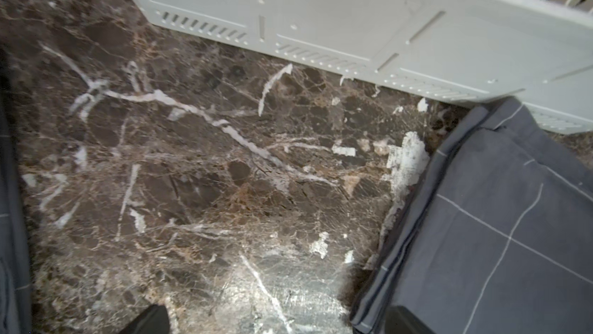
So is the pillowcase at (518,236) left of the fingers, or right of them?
Hmm, right.
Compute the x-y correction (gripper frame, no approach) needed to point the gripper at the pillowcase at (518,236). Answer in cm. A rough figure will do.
Go 19 cm to the right and 3 cm down.
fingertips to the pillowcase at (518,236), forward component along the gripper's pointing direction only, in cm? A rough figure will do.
About 9 cm along the axis.
